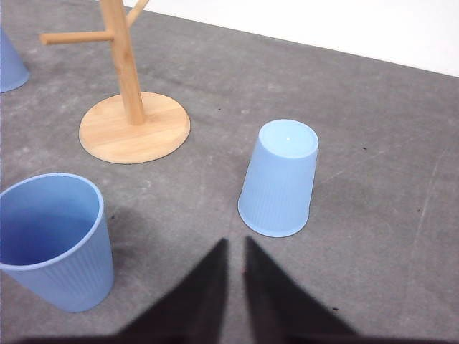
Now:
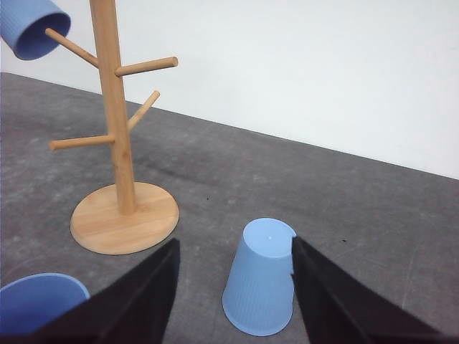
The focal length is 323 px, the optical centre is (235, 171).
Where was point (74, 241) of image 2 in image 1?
[84, 151]
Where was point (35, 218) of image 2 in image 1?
[42, 129]
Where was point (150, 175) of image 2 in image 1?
[157, 85]
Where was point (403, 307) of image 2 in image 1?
[424, 211]
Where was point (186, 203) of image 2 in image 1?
[197, 114]
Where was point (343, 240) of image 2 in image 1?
[364, 148]
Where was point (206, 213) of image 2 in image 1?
[219, 124]
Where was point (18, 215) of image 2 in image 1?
[24, 127]
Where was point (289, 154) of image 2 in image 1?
[307, 60]
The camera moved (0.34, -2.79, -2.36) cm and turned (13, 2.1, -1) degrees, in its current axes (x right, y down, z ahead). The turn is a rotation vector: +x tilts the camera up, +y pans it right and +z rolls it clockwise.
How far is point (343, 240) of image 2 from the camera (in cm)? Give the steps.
Same point in image 1: (364, 148)
Lens distortion: small
Corrected for the turn = (364, 148) rotated by (-13, -2.1, 1) degrees = (351, 224)
Shift in y = 224 - 240 = -16 px
Pixels from centre = 224 - 171 = 53 px
Depth = (focal length × move down - pixels from centre × move ahead) / shift = (323 × (-2.79) - 53 × (-2.36)) / (-16) = (-901.17 - (-125.08)) / (-16) = -776.09 / (-16) = 48.5 cm
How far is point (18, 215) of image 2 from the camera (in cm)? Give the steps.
Same point in image 1: (24, 127)
Lens distortion: small
Corrected for the turn = (24, 127) rotated by (-13, -2.1, 1) degrees = (8, 197)
Shift in y = 197 - 215 = -18 px
Pixels from centre = 197 - 171 = 26 px
Depth = (focal length × move down - pixels from centre × move ahead) / shift = (323 × (-2.79) - 26 × (-2.36)) / (-18) = (-901.17 - (-61.36)) / (-18) = -839.81 / (-18) = 46.7 cm
